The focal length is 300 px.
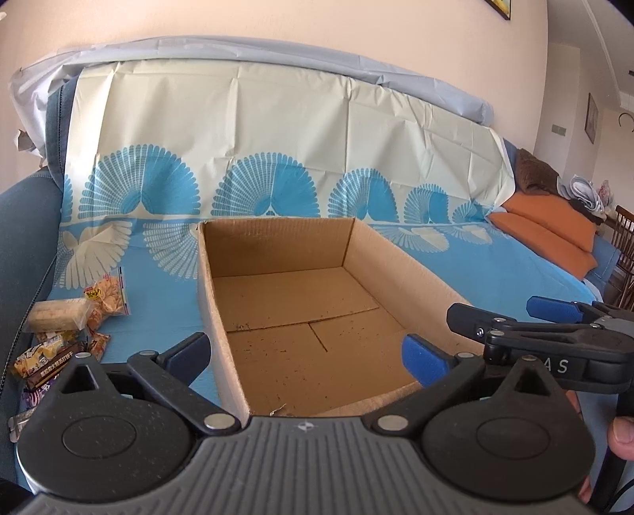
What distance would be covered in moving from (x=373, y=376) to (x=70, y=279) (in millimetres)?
512

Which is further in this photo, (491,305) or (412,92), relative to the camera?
(412,92)

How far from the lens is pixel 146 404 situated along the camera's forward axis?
2.38 inches

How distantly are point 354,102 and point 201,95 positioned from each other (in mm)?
429

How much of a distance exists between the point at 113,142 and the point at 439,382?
66.6cm

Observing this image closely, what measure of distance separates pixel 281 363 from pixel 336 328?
10.7 cm

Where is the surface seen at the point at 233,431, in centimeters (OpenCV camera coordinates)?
(-1.7, 3.8, 5.8)

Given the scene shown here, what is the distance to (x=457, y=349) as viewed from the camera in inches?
13.08

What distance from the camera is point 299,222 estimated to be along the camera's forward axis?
0.49 m

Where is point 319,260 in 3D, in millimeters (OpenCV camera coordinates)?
(22, -10, 545)

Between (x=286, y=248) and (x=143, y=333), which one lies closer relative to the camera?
(x=143, y=333)

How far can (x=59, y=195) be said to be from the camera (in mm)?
453

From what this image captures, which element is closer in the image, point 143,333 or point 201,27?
point 143,333

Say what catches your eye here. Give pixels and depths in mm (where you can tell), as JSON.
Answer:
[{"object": "blue armrest", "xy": [23, 245]}, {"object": "wooden chair", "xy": [624, 245]}, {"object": "sheet", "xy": [495, 269], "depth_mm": 743}, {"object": "empty open cardboard box", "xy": [277, 245], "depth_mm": 493}]

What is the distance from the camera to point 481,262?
76.7 centimetres

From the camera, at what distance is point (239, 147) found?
0.62 m

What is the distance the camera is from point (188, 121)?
0.56 metres

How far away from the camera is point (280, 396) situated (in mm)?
307
